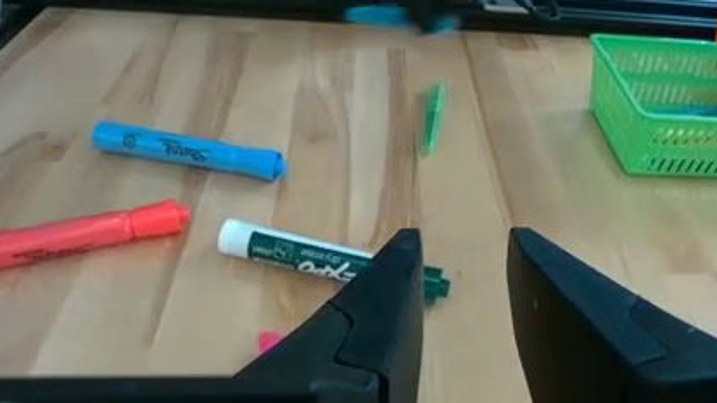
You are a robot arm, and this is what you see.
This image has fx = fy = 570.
<question>How far up or down in the gripper frame must the TCP shift to be aligned with the green cap @ <436, 286>? Answer in m. No need to be exact.</question>
<answer>0.10 m down.</answer>
<question>how far ahead of the gripper tips is the slim green marker @ <434, 120> along its axis
Answer in m. No need to be exact.</question>
<answer>0.30 m.</answer>
<question>Along the direction of approach, how far does the green cap @ <436, 286> lie ahead of the tips? Answer in m. No need to be exact.</question>
<answer>0.14 m.</answer>
<question>gripper axis vs the slim green marker @ <434, 120>: inside 0.04 m?</question>
<answer>No.</answer>
